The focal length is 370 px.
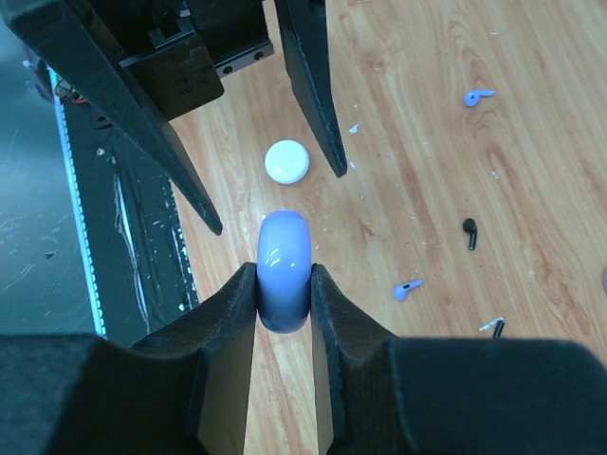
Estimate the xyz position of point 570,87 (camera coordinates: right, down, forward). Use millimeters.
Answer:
(292, -149, 395)

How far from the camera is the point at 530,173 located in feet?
1.27

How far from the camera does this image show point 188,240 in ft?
1.41

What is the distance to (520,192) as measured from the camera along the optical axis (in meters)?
0.39

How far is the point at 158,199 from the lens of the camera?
44.1 centimetres

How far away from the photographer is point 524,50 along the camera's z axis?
1.335 ft

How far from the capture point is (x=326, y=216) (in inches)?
16.19

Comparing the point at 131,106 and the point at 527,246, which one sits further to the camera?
the point at 527,246

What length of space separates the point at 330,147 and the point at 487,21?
359 mm

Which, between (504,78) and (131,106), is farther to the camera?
(504,78)

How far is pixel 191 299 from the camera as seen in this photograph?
16.49 inches

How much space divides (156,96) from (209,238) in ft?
0.82

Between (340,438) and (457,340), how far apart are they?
0.04 m

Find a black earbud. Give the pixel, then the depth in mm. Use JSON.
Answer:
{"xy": [468, 230], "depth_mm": 384}

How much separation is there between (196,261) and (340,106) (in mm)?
243

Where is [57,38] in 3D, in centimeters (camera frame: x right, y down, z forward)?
(-8.6, -6.6, 13.0)

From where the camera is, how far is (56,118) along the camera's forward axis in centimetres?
47.6

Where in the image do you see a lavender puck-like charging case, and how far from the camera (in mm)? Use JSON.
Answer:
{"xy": [285, 241], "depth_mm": 133}

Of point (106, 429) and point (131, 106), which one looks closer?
point (106, 429)
